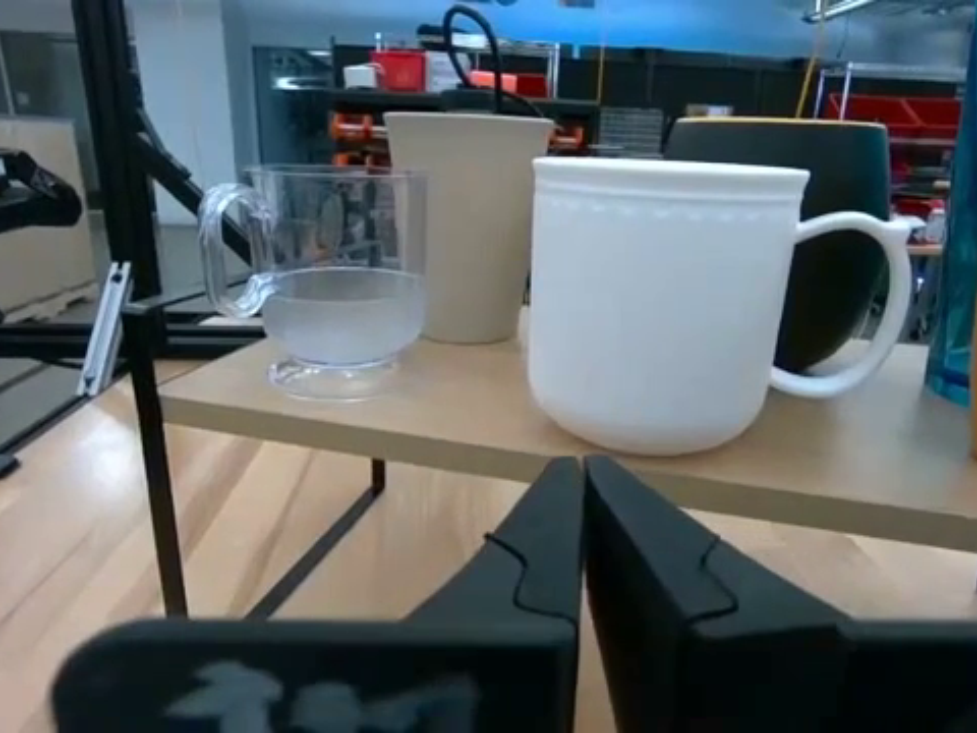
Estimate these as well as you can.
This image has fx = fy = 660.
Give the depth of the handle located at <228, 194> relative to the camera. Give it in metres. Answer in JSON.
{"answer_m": 0.217}
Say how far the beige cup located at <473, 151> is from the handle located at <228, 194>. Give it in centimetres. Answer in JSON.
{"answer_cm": 11.1}
